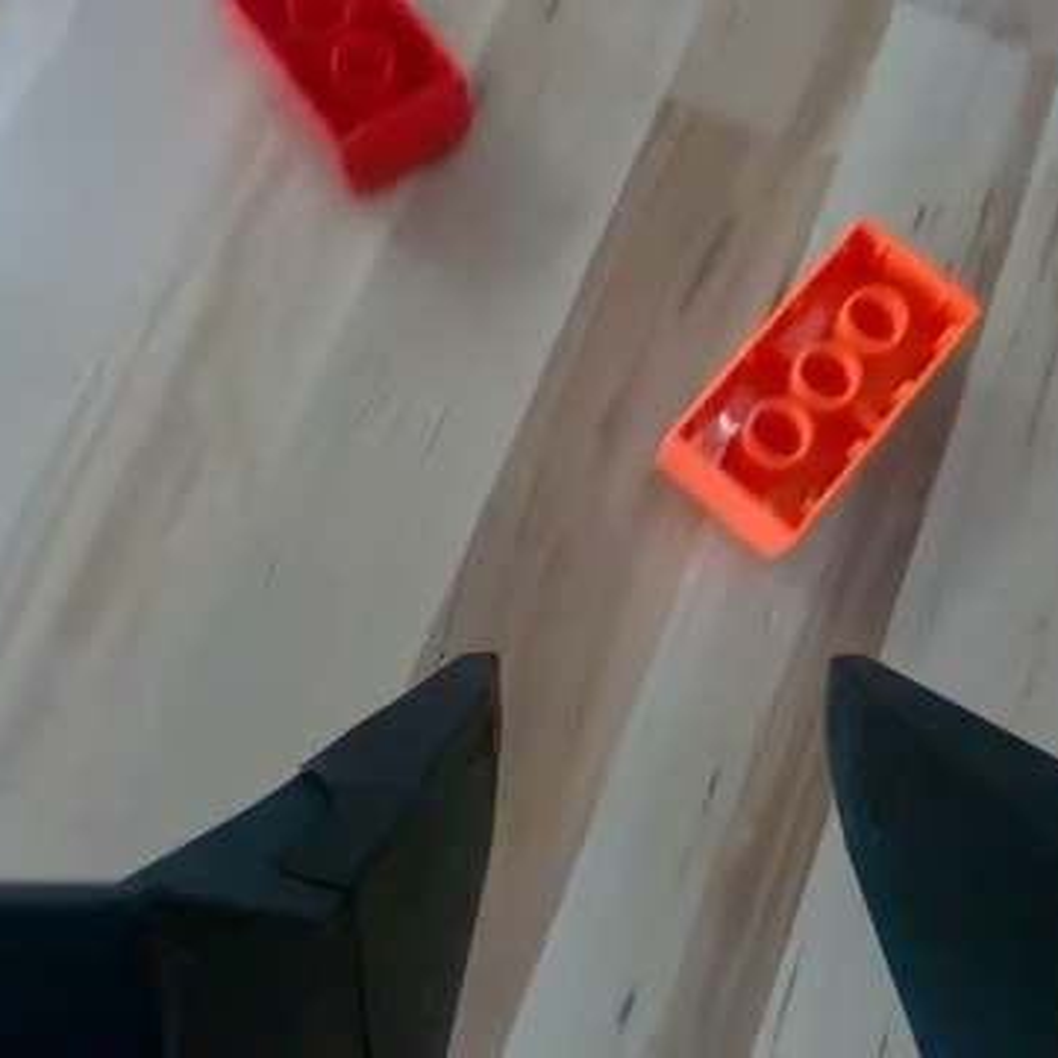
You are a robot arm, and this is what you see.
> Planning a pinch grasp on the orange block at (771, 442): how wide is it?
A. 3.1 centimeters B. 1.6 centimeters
A
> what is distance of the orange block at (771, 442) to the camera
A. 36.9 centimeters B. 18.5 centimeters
B
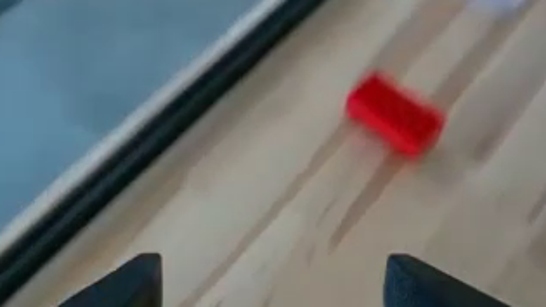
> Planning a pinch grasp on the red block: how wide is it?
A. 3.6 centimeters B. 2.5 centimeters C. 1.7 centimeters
A
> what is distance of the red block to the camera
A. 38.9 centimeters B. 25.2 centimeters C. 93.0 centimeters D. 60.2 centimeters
A
